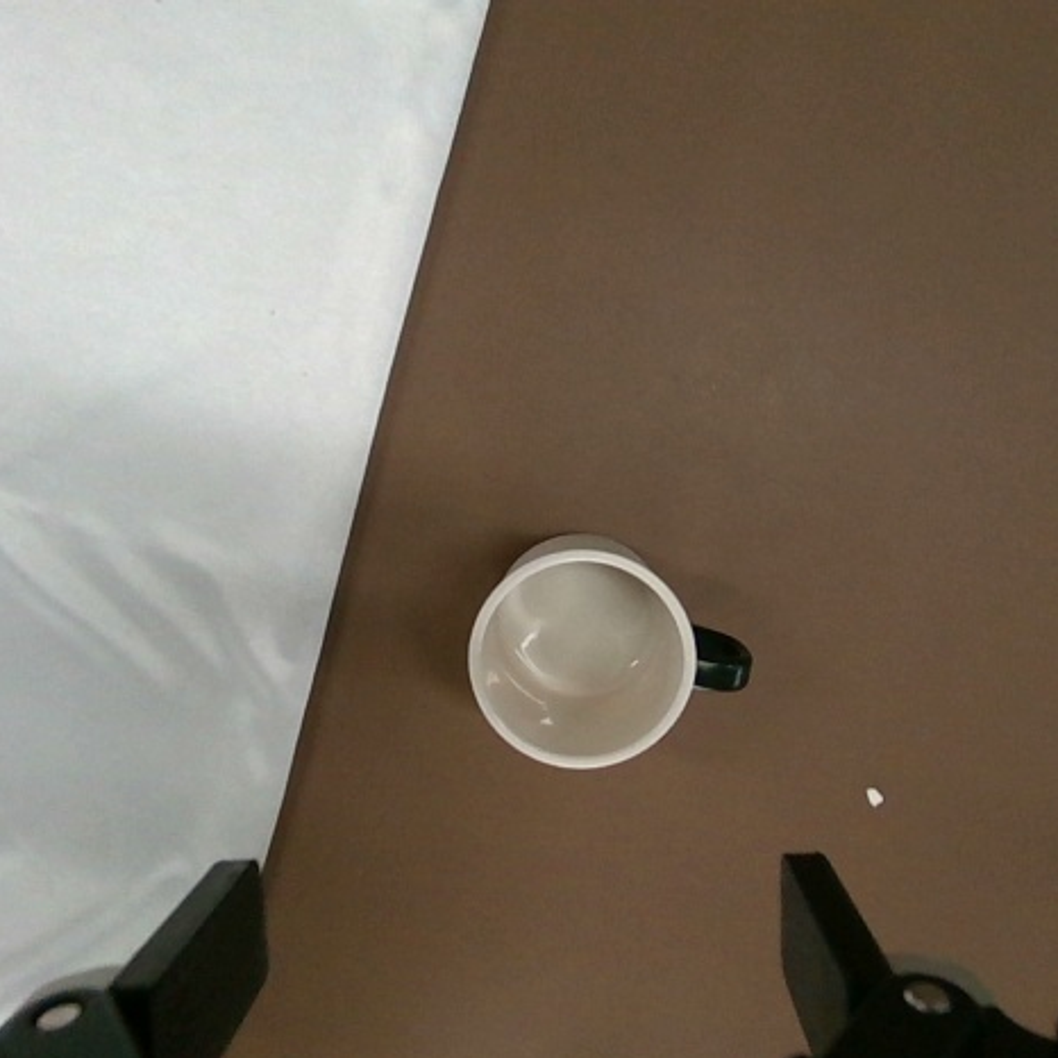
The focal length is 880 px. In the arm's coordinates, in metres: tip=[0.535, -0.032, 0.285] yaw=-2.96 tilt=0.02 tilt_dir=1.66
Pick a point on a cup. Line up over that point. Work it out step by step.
Cup: pixel (589, 657)
Going straight down, the gripper lands at: (556, 591)
Error right in the picture ≈ 0.016 m
Error up in the picture ≈ -0.034 m
Picture right, in the arm's axes = (cos(yaw), sin(yaw)) = (cos(-2.96), sin(-2.96)) = (-0.984, -0.181)
Picture up, in the arm's axes = (-sin(yaw), cos(yaw)) = (0.181, -0.984)
Move = error right × picture right + error up × picture up = 0.016 × (-0.984, -0.181) + (-0.034) × (0.181, -0.984) = (-0.022, 0.031) m
Goal = tip + move = (0.535, -0.032) + (-0.022, 0.031) = (0.513, -0.001) m
Length of the move = √((-0.022)² + 0.031²) = 0.038 m
Lined up to begin with (within 0.02 m)? 0.038 ≥ 0.02, so no
